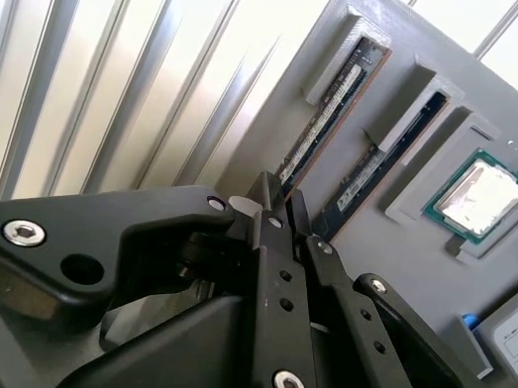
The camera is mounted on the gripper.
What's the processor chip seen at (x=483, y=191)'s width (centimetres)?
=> 3.6 cm
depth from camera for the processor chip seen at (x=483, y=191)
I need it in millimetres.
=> 178 mm
